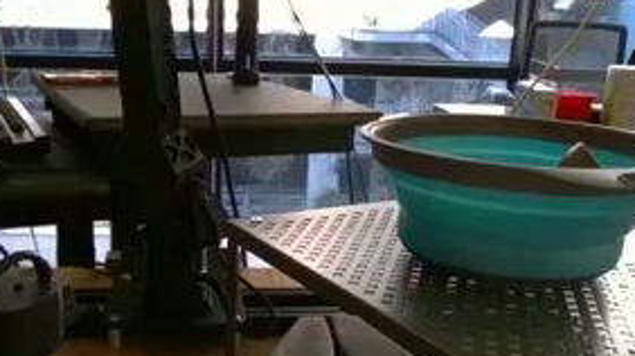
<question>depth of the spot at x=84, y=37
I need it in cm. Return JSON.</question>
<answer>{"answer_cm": 321.0}</answer>
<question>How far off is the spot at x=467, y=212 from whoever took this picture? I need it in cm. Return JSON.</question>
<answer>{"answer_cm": 41.6}</answer>
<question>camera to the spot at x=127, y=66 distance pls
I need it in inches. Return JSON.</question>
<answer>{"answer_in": 23.3}</answer>
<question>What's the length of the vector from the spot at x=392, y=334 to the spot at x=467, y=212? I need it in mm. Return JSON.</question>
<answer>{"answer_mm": 83}</answer>
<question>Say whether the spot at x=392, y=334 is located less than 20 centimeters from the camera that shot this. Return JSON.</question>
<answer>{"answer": false}</answer>
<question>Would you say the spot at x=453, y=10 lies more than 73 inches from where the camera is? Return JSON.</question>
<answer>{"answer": true}</answer>
